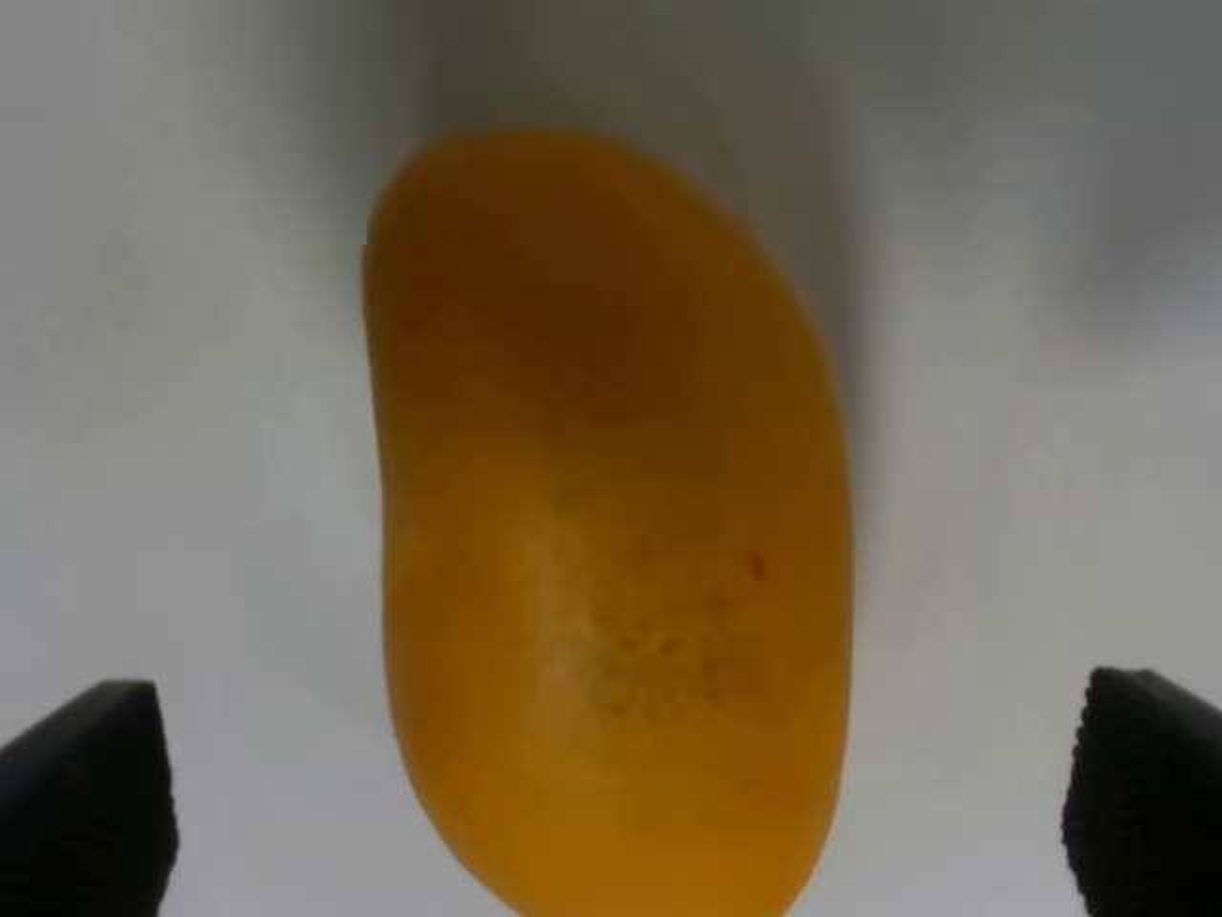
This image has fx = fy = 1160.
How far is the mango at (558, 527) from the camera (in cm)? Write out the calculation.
True span ~ 5.2 cm
Edge pixels: (387, 537), (848, 511)
Span in the image = sqrt((848 - 387)**2 + (537 - 511)**2) = 462 px
Depth = focal length * true span / span in the image = 1160 * 5.2 / 462 = 13.1 cm
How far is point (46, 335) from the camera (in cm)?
17.1
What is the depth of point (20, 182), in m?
0.162
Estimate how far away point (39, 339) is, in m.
0.171
